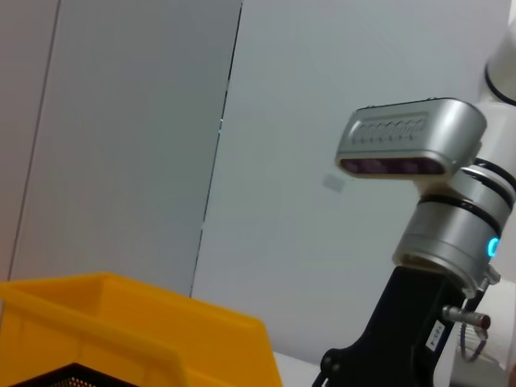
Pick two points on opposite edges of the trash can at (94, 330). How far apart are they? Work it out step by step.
Actual span ≈ 21.8 cm
Edges: (0, 330), (265, 330)
Span in the image = 265 − 0 = 265 px
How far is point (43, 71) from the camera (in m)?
0.542
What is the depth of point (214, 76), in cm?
86.7
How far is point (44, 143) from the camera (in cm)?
55.8
